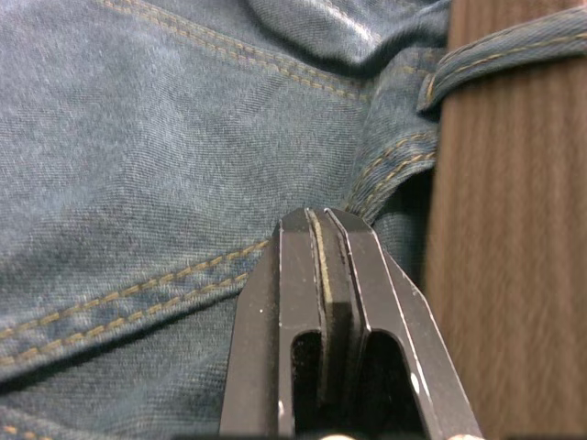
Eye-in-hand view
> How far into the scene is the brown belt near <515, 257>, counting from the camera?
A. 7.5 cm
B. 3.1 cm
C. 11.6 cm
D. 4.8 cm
A.
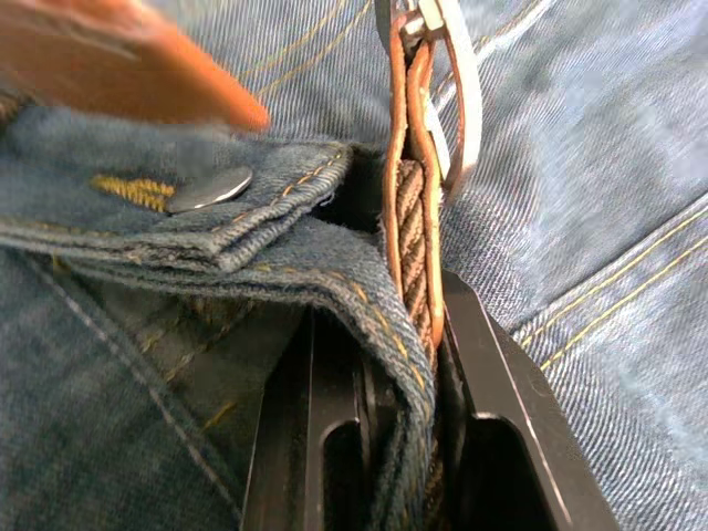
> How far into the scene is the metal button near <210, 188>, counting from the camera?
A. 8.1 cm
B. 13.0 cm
A.
